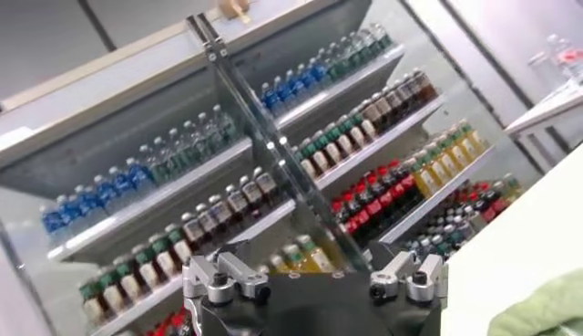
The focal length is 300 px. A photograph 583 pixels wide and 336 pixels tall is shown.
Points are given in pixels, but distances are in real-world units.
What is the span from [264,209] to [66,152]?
0.826 m

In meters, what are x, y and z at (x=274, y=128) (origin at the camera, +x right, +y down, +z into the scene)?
(-0.071, -0.184, 1.248)

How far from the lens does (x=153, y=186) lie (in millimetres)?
1239

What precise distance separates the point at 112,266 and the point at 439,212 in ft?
5.058

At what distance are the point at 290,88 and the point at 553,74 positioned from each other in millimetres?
1150

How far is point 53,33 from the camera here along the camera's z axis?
6.252 ft

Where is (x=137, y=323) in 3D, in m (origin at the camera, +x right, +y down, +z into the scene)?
(-0.702, 0.682, 1.351)

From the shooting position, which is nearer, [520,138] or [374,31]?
[520,138]

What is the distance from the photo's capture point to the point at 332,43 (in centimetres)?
163.8

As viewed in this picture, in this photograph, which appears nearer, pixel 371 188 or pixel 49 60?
pixel 371 188

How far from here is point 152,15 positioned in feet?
6.619

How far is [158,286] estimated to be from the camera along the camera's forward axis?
45.35 inches

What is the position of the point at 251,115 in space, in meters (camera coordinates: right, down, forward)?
(-0.169, -0.241, 1.272)

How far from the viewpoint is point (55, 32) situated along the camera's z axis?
190.9 centimetres

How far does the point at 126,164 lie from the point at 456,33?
2.519m

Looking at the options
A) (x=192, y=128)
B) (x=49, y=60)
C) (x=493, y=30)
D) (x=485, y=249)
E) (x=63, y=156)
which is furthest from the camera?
(x=493, y=30)

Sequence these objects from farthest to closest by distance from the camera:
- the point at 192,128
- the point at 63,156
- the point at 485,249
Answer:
the point at 192,128, the point at 63,156, the point at 485,249

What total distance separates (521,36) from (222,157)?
103.90 inches

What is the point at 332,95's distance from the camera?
60.55 inches

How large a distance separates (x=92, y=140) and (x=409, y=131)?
1.632 meters

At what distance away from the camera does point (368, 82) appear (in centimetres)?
166.8

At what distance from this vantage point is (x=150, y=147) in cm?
136.6
